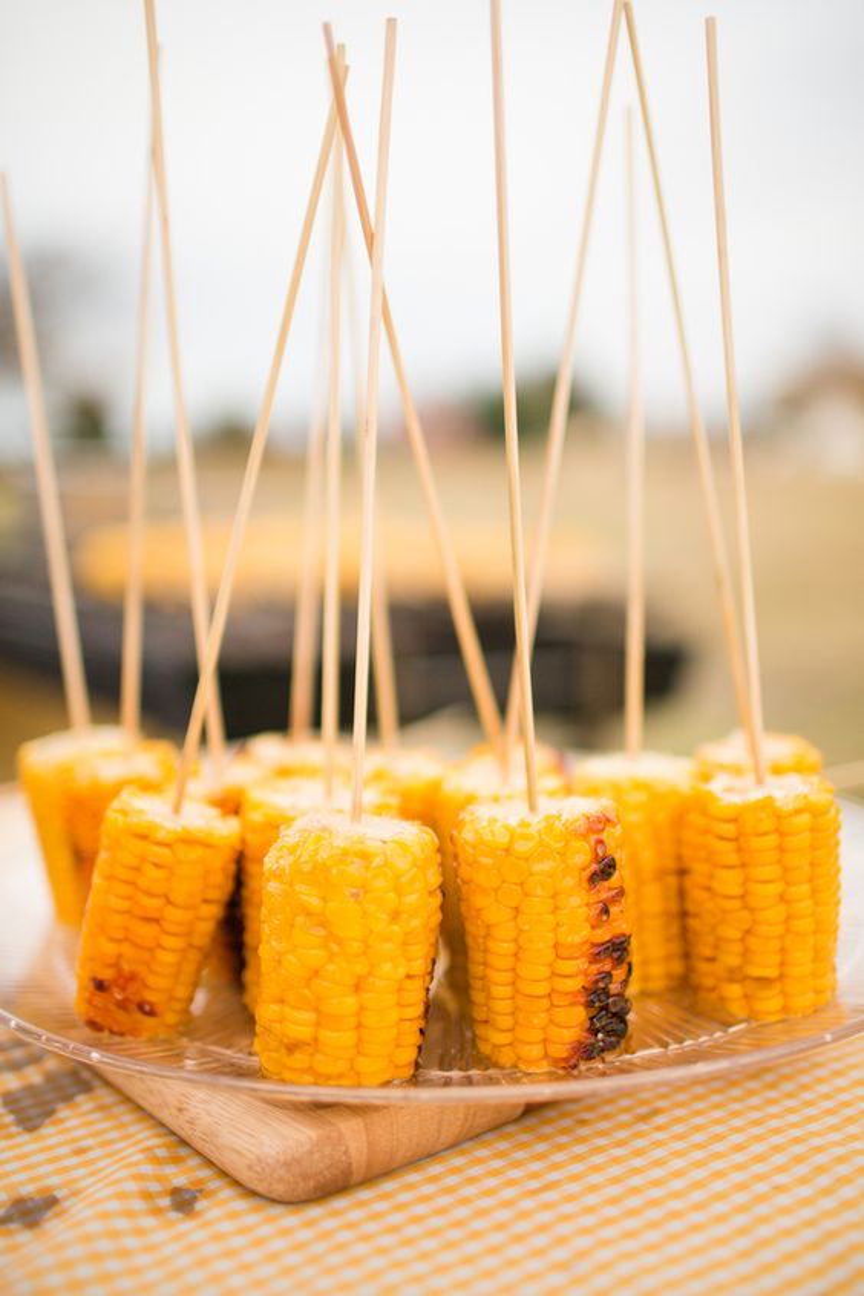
Q1. Say the depth of point (112, 962). In cm, please.
A1. about 48.2 cm

Q2. Estimate depth: the wooden skewer @ (369, 417). In cm, please.
A2. about 45.8 cm

Q3. Tell me the distance from the camera to point (789, 854). In cm, please.
A3. about 48.3 cm

Q4. Quick sanity check: the corn on the cob @ (346, 949) more than 20 cm out from the camera?
A4. yep

Q5. Using depth, how far is the corn on the cob @ (346, 949) from the wooden skewer @ (369, 417) in cm?
A5. about 14.7 cm

Q6. Find the real distance, not the image one, between point (112, 962) and point (282, 927). In cm, please.
A6. about 7.0 cm

Q7. camera to point (794, 812) distance pls
In cm, please.
A7. about 48.2 cm

Q8. What distance separates point (794, 812) from point (789, 854) in cm?
A8. about 1.2 cm

